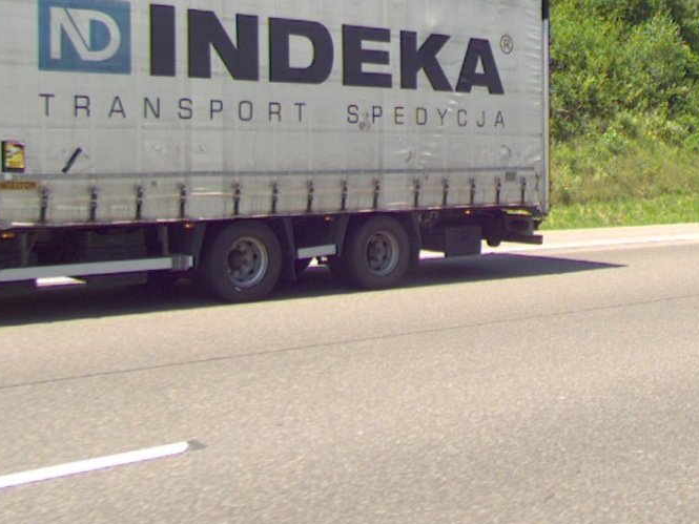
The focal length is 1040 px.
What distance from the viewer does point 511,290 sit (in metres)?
11.8

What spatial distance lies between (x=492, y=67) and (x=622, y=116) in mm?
21118

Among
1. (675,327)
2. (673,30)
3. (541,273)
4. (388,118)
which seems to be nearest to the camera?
(675,327)

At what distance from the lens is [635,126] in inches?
1287

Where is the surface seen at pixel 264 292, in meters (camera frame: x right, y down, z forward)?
(-0.88, 0.29, 11.11)

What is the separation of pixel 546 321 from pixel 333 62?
3.82 metres

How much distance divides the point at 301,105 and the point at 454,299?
8.48ft

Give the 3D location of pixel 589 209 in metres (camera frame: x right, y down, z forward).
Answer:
(6.43, -1.35, 27.60)

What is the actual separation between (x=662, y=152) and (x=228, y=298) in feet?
76.0

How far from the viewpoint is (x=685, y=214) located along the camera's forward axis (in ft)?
89.9

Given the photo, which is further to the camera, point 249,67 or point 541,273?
point 541,273

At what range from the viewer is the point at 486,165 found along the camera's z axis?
1292 centimetres

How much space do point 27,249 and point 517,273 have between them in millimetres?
6295

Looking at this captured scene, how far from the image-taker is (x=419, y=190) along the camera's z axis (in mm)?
12317

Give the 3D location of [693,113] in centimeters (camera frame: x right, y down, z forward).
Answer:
(1170, -481, 3457)

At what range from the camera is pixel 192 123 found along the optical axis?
34.2 ft

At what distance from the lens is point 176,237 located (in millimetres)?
10723

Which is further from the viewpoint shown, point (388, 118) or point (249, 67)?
point (388, 118)

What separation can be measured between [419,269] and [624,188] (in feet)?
56.3

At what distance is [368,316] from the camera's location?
983 centimetres

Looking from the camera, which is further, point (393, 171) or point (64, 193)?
point (393, 171)

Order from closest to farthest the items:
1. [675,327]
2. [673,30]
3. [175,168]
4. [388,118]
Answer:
1. [675,327]
2. [175,168]
3. [388,118]
4. [673,30]

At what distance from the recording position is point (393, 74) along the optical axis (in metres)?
11.9
